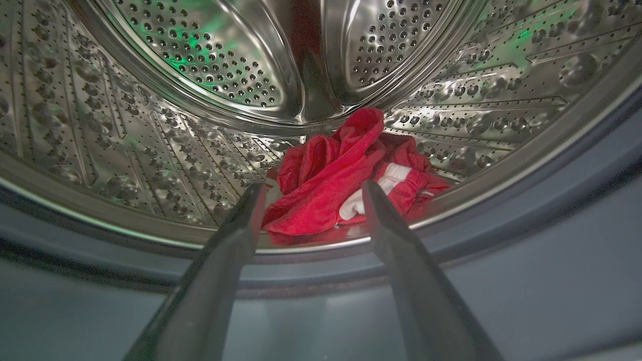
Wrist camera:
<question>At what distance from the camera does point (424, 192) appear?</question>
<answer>The camera is 0.201 metres from point (424, 192).</answer>
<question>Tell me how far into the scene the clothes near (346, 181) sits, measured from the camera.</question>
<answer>Approximately 0.208 metres.</answer>
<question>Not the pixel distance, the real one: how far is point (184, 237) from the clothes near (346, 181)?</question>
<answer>0.126 metres</answer>
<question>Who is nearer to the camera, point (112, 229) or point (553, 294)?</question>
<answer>Point (553, 294), it seems.</answer>
